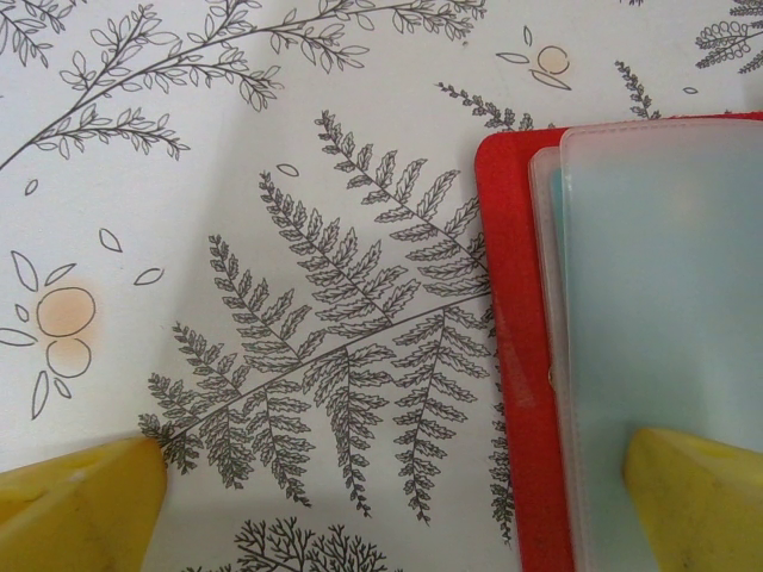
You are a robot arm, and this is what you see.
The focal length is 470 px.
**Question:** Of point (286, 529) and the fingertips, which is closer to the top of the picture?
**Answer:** The fingertips are closer to the top edge than point (286, 529).

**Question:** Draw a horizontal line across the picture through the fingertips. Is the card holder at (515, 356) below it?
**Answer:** No.

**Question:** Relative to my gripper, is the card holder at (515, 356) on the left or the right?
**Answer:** It's right for the card holder at (515, 356).

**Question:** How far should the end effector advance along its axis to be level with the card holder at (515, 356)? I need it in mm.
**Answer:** About 13mm.

